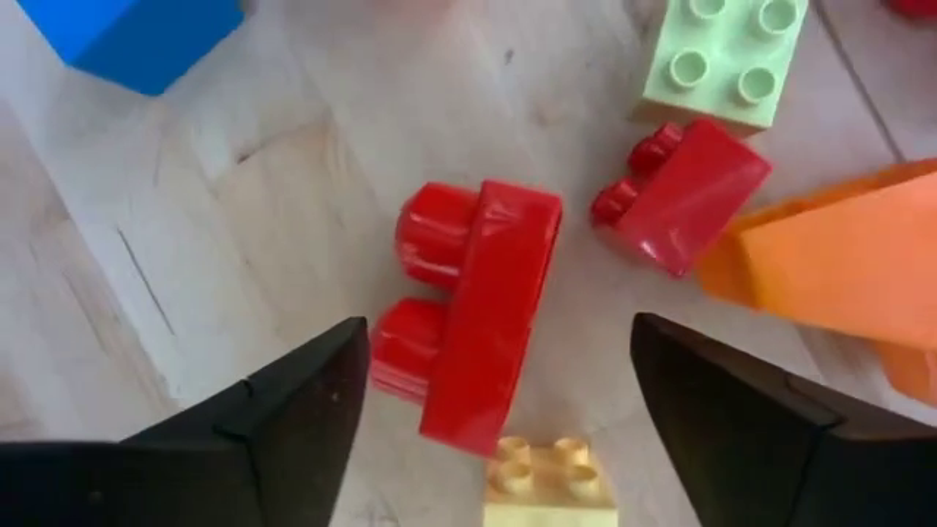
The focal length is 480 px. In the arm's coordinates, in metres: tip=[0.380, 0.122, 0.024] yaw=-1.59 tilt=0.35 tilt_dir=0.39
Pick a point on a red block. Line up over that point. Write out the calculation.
Red block: pixel (469, 334)
Going straight down, the gripper lands at: (513, 340)
Offset right in the picture ≈ -0.011 m
Offset up in the picture ≈ 0.002 m
Picture right, in the arm's axes = (cos(yaw), sin(yaw)) = (cos(-1.59), sin(-1.59)) = (-0.019, -1.000)
Picture up, in the arm's axes = (-sin(yaw), cos(yaw)) = (1.000, -0.019)
Move = offset right · picture right + offset up · picture up = -0.011 · (-0.019, -1.000) + 0.002 · (1.000, -0.019) = (0.002, 0.011) m
Goal = tip + move = (0.380, 0.122) + (0.002, 0.011) = (0.382, 0.133) m
Length of the move = √(0.002² + 0.011²) = 0.011 m
Lined up to begin with (within 0.02 m)? 0.011 < 0.02, so yes
